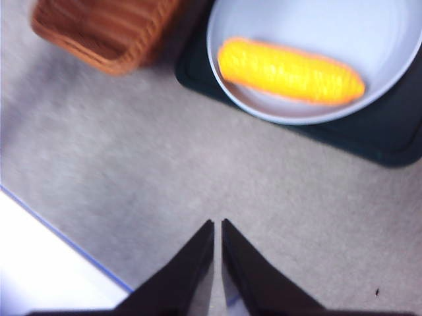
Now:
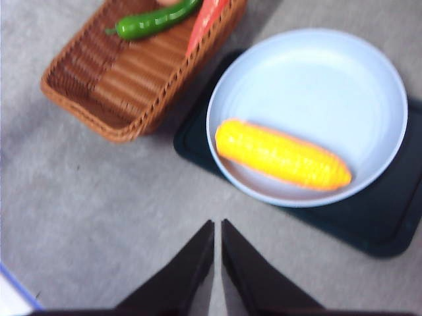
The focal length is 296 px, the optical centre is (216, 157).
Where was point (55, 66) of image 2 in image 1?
[44, 1]
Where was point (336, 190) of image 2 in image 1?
[349, 103]
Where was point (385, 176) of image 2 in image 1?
[401, 84]
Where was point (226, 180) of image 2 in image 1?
[232, 104]
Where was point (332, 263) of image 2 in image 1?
[344, 176]
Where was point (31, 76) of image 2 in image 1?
[22, 18]
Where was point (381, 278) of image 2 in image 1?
[394, 187]
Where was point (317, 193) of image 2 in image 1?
[328, 107]
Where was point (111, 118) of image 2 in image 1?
[107, 50]
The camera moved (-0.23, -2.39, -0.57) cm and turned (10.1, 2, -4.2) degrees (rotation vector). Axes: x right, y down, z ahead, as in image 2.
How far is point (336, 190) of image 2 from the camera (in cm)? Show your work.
In image 1: (349, 103)
Lens distortion: small
Without the rotation = (349, 103) rotated by (-10.1, -2, 4.2) degrees = (337, 165)
Shift in y = 165 - 190 = -25 px
Pixels from centre = 165 - 157 = 8 px
Depth = (focal length * move down - pixels from centre * move ahead) / shift = (296 * (-2.39) - 8 * (-0.57)) / (-25) = (-707.44 - (-4.56)) / (-25) = -702.88 / (-25) = 28.1 cm
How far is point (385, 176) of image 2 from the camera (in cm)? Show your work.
In image 1: (401, 84)
Lens distortion: small
Without the rotation = (401, 84) rotated by (-10.1, -2, 4.2) degrees = (386, 151)
Shift in y = 151 - 176 = -25 px
Pixels from centre = 151 - 157 = -6 px
Depth = (focal length * move down - pixels from centre * move ahead) / shift = (296 * (-2.39) - (-6) * (-0.57)) / (-25) = (-707.44 - 3.42) / (-25) = -710.86 / (-25) = 28.4 cm
